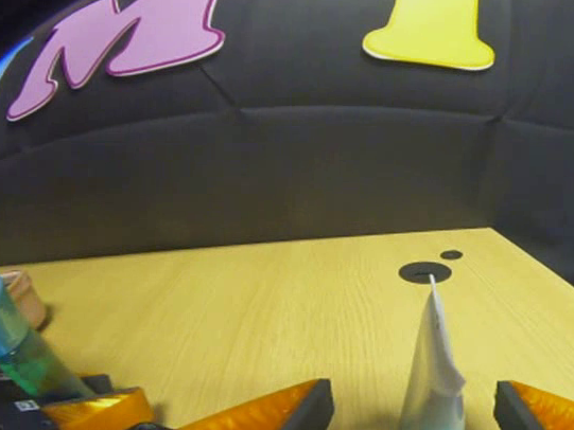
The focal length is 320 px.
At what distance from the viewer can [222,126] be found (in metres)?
0.427

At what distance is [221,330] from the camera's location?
0.299m

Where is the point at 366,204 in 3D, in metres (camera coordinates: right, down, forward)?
(0.117, -0.017, 0.467)

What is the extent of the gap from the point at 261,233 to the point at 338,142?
0.652 feet

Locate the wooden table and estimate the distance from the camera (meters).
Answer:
[241,327], 0.298 meters

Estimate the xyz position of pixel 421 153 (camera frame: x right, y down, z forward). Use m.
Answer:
(0.176, -0.103, 0.410)

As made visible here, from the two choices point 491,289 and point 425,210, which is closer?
point 491,289

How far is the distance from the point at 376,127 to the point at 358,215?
0.156 m

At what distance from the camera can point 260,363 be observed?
0.238 metres

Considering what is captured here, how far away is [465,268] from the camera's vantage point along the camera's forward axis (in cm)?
34.0

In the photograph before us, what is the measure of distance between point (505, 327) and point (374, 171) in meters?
0.292

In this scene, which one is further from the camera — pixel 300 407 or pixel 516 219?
pixel 516 219

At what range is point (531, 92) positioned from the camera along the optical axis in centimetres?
33.7

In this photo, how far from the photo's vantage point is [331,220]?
1.600ft

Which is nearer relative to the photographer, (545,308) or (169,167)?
(545,308)

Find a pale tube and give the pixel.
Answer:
(431, 392)

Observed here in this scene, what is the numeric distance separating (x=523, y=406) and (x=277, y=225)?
44.1cm

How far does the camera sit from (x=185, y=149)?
0.446 meters

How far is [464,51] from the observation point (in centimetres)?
33.3
